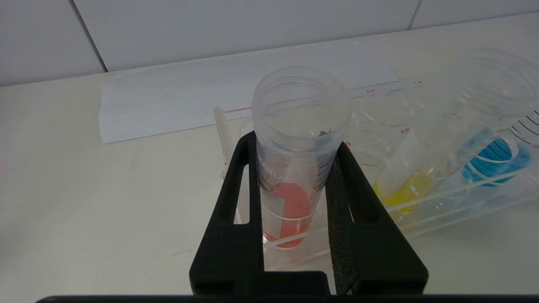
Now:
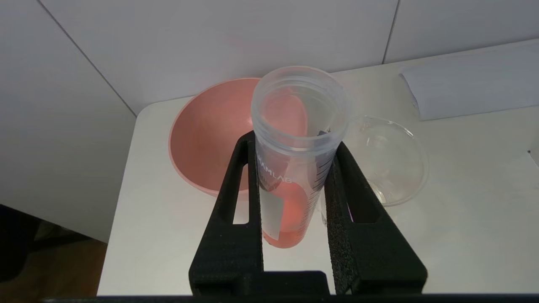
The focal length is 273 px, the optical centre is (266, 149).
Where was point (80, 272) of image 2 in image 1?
out of view
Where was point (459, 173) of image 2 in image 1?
[118, 219]
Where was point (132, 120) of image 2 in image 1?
out of view
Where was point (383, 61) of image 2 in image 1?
[106, 70]
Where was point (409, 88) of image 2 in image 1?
[112, 101]
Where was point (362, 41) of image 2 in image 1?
[43, 36]
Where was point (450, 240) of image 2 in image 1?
out of view
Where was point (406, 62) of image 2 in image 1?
[132, 71]
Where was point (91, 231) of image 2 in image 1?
out of view
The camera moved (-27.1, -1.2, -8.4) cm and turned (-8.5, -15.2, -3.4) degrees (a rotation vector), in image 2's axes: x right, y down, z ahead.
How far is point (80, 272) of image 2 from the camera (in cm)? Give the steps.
Match in image 1: out of view, so can't triangulate
Depth by eye ≈ 106.9 cm
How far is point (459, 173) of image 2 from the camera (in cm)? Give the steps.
Match in image 1: (118, 219)
Lens distortion: small
With the camera's turn undone = (118, 219) rotated by (8.5, 15.2, 3.4) degrees = (202, 167)
Disparity in x = 202 - 459 = -257 px
Pixels from centre = 202 - 266 = -64 px
Depth = (focal length × move right - pixels from centre × move ahead) / disparity = (273 × (-27.1) - (-64) × (-8.4)) / (-257) = (-7398.3 - 537.6) / (-257) = -7935.9 / (-257) = 30.9 cm
